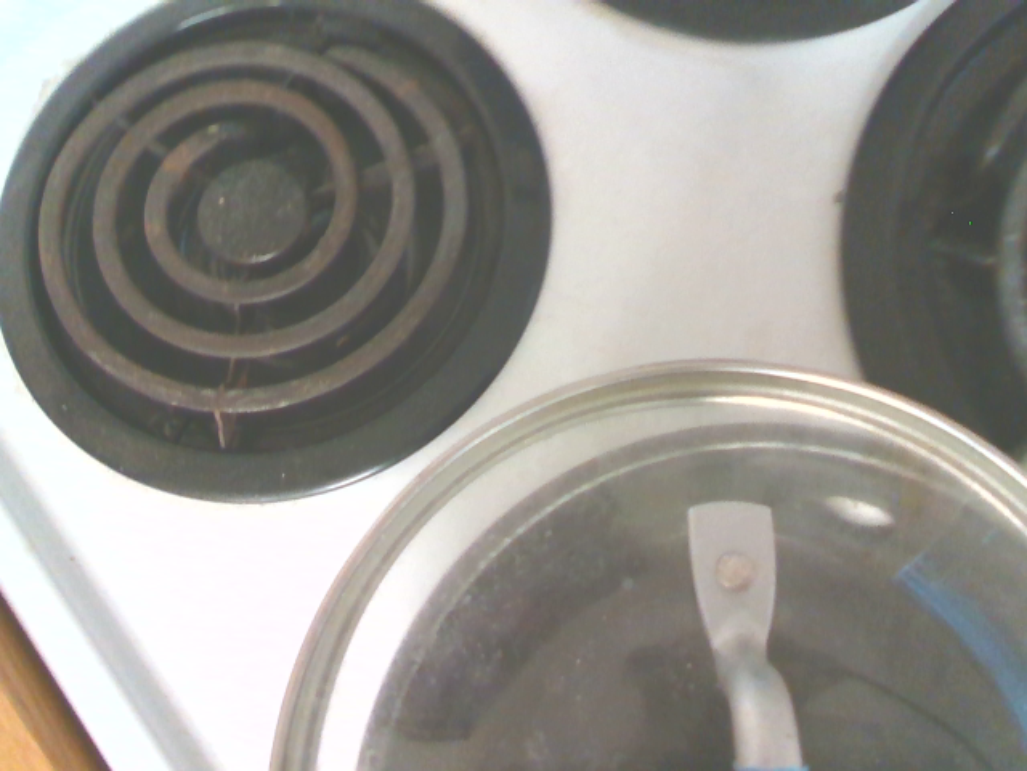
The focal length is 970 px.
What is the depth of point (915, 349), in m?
0.280
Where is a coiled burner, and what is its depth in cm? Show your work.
Position in the image: (276, 236)
Edge pixels: (37, 248), (544, 248)
Span in pixels = 544 - 37 = 507 px
Actual span ≈ 16.1 cm
Depth = focal length * actual span / span in pixels = 970 * 16.1 / 507 = 30.8 cm
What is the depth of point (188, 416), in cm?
29.8
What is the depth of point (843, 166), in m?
0.306
